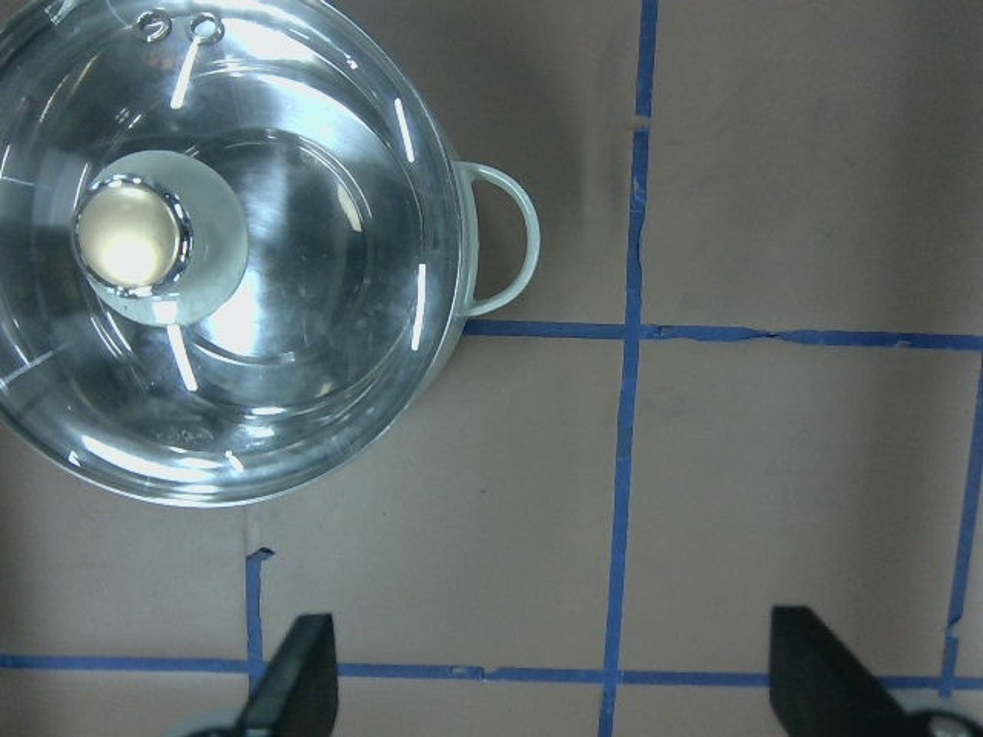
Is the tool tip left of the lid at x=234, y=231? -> Nope.
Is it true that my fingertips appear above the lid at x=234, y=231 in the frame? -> Nope.
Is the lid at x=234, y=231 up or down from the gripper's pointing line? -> Up.
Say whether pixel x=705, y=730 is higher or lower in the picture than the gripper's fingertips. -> Lower.
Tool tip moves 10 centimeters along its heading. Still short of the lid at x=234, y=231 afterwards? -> Yep.
